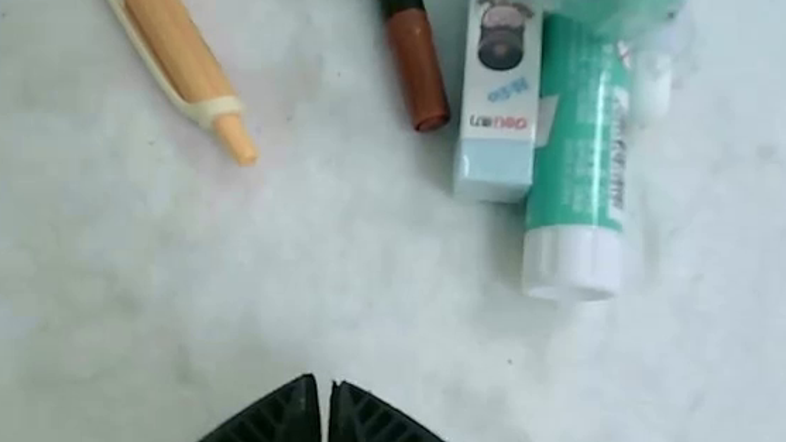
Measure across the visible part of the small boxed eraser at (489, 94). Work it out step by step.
Physical size ≈ 1.5 cm
Edge pixels: (462, 92), (538, 99)
Size in pixels = √((538 − 462)² + (99 − 92)²) = 76 px
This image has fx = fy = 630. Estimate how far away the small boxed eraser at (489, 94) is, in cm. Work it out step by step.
Depth = focal length × physical size ÷ size in pixels = 630 × 1.5 ÷ 76 = 12.4 cm
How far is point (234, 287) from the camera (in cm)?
13.7
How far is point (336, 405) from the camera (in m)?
0.122
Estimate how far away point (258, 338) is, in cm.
13.5
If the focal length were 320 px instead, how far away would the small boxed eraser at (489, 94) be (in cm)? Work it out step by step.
Depth = focal length × physical size ÷ size in pixels = 320 × 1.5 ÷ 76 = 6.3 cm
